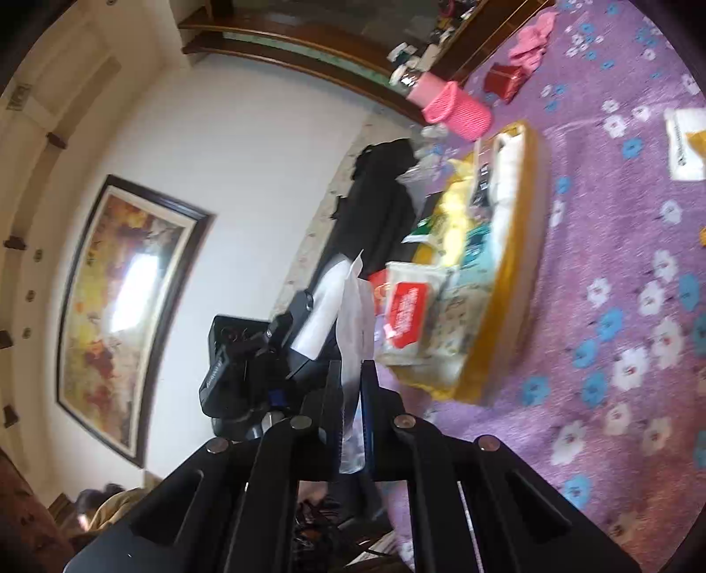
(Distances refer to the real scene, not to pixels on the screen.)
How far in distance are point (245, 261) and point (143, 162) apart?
3.550 feet

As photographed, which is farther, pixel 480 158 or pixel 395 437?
pixel 480 158

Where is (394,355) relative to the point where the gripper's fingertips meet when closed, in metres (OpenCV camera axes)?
(0.046, 0.028, 0.164)

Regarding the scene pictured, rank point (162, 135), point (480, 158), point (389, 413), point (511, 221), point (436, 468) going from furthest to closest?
point (162, 135) → point (480, 158) → point (511, 221) → point (389, 413) → point (436, 468)

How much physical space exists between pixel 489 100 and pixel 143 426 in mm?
2308

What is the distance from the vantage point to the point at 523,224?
0.593 feet

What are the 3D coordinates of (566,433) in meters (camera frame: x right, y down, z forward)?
(0.127, 0.081, 0.107)

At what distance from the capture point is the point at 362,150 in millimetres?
1470

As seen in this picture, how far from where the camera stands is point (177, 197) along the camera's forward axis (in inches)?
51.98

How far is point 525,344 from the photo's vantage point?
0.172 meters

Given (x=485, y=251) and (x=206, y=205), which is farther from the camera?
(x=206, y=205)

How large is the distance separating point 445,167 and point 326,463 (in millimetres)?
533

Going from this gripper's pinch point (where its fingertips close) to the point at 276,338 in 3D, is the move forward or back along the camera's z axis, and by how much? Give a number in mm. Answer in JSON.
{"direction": "forward", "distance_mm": 52}

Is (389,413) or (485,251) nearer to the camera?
(389,413)

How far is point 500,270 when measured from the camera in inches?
6.89

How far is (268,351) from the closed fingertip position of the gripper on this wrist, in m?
0.081

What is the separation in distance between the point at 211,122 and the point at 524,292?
1.934 meters

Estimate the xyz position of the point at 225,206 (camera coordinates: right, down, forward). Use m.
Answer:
(-0.735, -0.524, 1.391)

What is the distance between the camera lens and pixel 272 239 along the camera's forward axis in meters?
1.459

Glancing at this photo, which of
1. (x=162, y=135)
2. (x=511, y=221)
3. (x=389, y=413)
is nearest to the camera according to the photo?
(x=389, y=413)

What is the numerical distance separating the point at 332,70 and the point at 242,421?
1840 mm

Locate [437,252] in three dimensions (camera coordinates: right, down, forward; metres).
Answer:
(0.102, -0.053, 0.311)

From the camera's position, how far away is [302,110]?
4.789 ft

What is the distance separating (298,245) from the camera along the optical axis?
4.876 feet

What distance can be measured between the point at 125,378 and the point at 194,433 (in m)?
0.594

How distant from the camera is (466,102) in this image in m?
0.338

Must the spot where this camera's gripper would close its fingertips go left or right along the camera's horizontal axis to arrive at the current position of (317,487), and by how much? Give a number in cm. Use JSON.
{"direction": "left", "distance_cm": 3.2}
